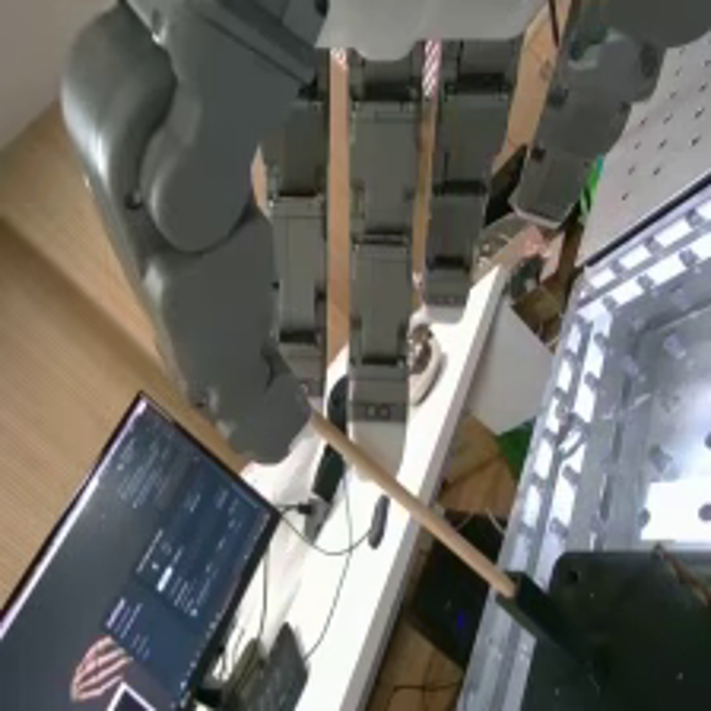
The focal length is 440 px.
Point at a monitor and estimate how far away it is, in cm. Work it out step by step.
Position in the image: (138, 588)
Edge pixels: (49, 536), (218, 643)
Size in pixels = √((218 - 49)² + (643 - 536)²) = 200 px
Actual size ≈ 32.8 cm
Distance = focal length × actual size / size in pixels = 440 × 32.8 / 200 = 72.2 cm
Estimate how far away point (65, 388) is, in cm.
232.8
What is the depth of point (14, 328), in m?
2.283
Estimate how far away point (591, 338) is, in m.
0.288
